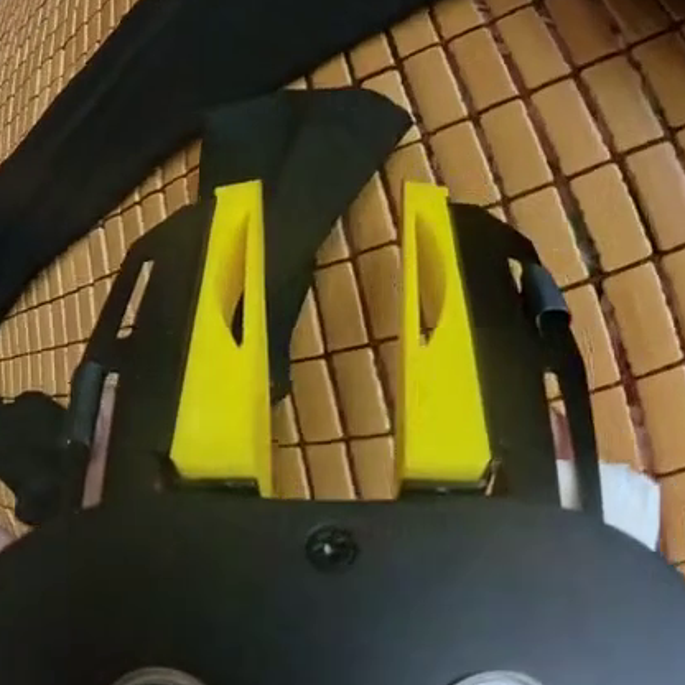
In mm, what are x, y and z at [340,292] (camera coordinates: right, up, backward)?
(-1, 23, -215)

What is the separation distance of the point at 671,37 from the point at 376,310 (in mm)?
173

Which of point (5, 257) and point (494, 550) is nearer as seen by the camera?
point (494, 550)

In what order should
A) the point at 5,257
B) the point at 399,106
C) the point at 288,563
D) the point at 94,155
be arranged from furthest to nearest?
1. the point at 5,257
2. the point at 94,155
3. the point at 399,106
4. the point at 288,563

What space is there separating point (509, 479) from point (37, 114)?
539 mm

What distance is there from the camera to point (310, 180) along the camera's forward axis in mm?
202

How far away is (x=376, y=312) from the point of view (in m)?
0.207

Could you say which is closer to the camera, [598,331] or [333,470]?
[598,331]

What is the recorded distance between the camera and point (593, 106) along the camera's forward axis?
151 millimetres

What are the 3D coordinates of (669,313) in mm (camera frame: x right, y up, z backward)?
(120, 2, -150)

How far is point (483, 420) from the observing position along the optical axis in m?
0.071

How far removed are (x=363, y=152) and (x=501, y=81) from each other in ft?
0.229

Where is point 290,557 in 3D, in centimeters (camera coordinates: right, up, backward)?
(-0.6, -2.6, -5.4)

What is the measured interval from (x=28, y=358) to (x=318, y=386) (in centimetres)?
31.9

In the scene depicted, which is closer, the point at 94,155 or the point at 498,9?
the point at 498,9

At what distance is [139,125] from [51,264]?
0.526 ft

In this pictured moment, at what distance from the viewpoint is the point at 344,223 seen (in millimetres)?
210

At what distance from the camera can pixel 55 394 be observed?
0.356 metres

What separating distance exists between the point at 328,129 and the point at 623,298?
14.6 centimetres

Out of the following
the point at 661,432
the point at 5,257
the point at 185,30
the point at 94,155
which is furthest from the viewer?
the point at 5,257

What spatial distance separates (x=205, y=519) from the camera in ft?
0.185

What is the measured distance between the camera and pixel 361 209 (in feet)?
0.675

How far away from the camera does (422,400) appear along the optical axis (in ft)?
0.240
